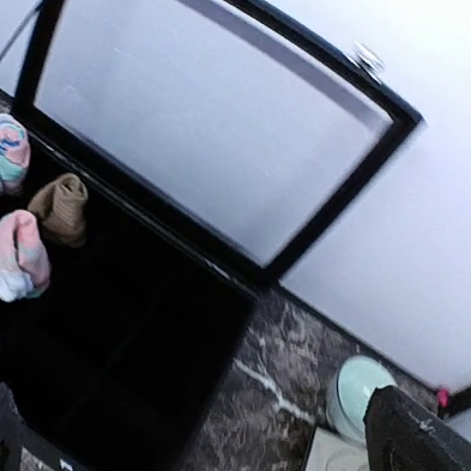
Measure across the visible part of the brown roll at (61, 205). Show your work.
Actual span: about 6.7 cm
Edge pixels: (46, 184), (84, 236)
Span in the image = sqrt((84 - 46)^2 + (236 - 184)^2) = 64 px
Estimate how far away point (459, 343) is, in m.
0.506
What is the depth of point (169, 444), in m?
0.299
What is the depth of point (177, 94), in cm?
44.0
